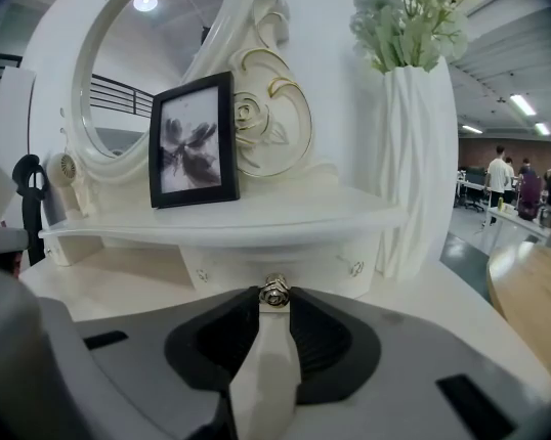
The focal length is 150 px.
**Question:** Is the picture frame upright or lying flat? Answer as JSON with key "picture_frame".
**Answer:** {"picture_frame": "upright"}

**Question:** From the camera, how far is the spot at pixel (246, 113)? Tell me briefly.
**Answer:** Maybe 0.162 m.

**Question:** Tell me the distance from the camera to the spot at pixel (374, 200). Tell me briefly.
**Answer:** The camera is 0.120 m from the spot at pixel (374, 200).

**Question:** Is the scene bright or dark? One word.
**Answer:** Bright

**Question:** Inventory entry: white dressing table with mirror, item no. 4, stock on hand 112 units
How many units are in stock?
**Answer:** 112 units

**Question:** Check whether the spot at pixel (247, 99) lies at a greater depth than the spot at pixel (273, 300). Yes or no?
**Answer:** yes

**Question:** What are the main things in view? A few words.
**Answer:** White vanity, mirror, framed picture, white vase with greenery, gripper, people

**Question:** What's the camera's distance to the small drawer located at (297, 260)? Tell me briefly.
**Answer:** It's about 0.118 m away.

